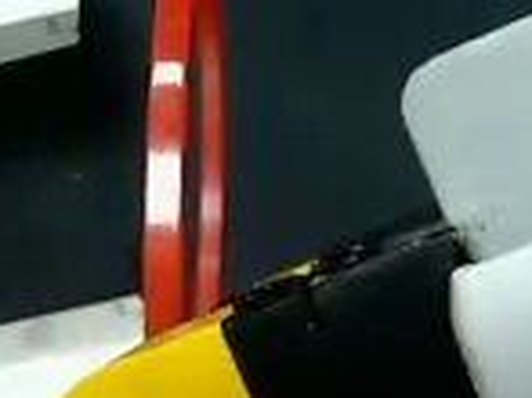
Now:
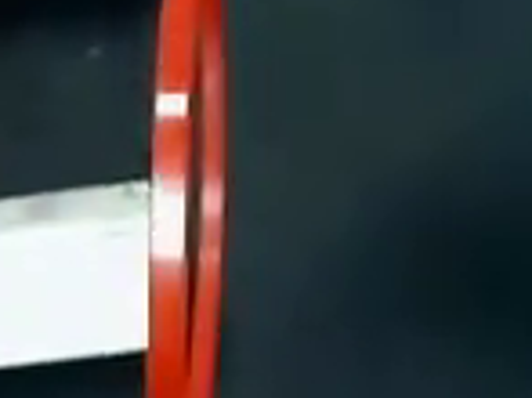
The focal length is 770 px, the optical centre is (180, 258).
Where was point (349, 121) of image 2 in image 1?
[325, 216]
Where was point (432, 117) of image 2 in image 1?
[405, 202]
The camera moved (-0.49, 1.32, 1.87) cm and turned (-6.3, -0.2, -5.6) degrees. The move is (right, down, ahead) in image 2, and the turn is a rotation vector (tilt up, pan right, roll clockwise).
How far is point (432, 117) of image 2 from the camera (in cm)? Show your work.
In image 1: (405, 202)
Lens distortion: too large to triangulate
Depth ≈ 45.7 cm
